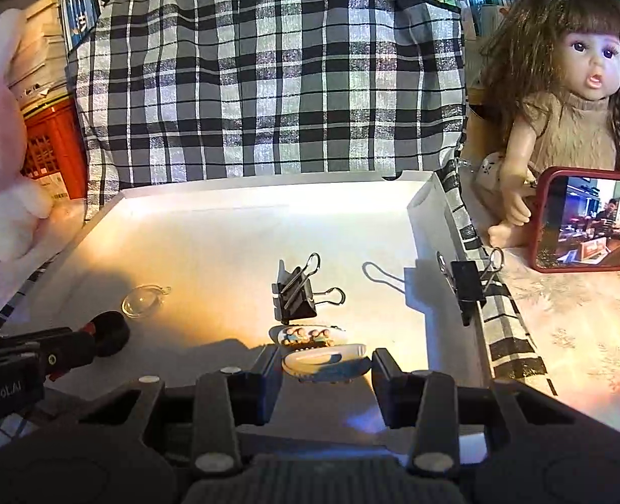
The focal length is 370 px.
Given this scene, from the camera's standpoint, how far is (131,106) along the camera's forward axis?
33.2 centimetres

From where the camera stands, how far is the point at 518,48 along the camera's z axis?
0.23 metres

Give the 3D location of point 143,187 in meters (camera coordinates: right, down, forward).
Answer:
(-0.165, -0.065, 0.344)

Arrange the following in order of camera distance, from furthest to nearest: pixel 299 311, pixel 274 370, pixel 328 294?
pixel 328 294
pixel 299 311
pixel 274 370

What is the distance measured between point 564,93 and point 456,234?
0.540 feet

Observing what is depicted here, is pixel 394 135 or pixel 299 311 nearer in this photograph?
pixel 299 311

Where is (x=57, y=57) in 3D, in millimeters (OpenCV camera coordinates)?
(-307, -236, 334)

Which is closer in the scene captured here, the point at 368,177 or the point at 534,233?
the point at 534,233

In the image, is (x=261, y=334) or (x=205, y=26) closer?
(x=261, y=334)

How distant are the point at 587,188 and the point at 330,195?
0.21 m

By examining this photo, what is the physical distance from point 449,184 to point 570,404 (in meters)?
0.20

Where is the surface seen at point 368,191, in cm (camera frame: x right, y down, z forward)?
(4.9, -5.2, 31.4)

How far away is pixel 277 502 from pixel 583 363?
0.21 m

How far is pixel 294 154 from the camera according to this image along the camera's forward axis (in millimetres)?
331

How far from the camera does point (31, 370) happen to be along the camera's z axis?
0.12 m

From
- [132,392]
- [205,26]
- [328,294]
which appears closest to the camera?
[132,392]

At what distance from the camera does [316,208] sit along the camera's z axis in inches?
12.72

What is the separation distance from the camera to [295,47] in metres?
0.30

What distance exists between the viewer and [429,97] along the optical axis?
11.55 inches

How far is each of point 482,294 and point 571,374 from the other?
77mm

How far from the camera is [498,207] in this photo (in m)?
0.28

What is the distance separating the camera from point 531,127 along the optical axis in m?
0.27

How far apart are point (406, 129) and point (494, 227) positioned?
114 mm
